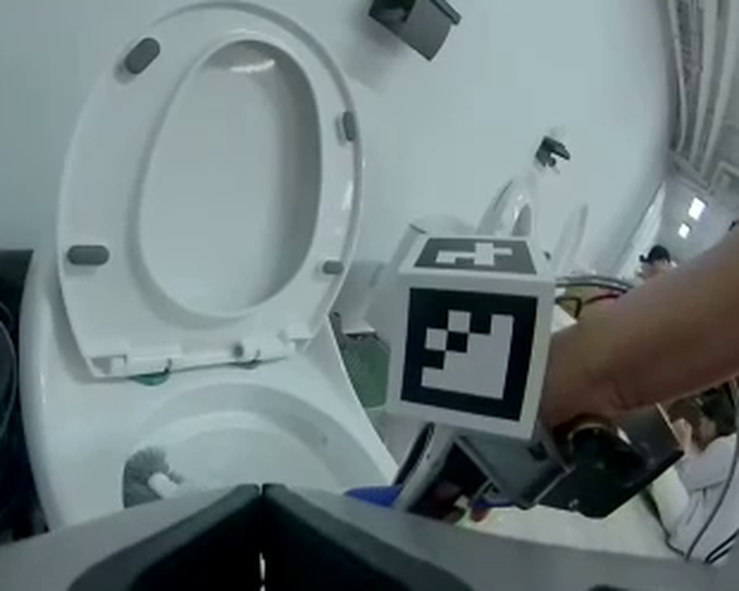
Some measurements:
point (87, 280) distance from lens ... 0.265 m.
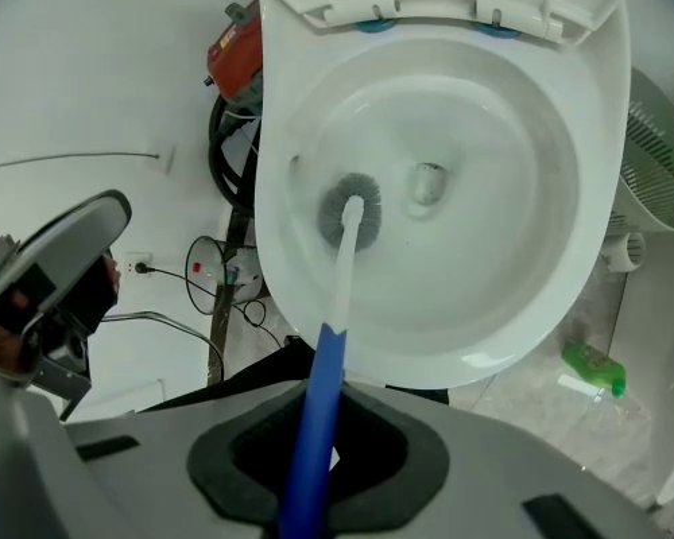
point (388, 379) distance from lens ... 0.184 m.
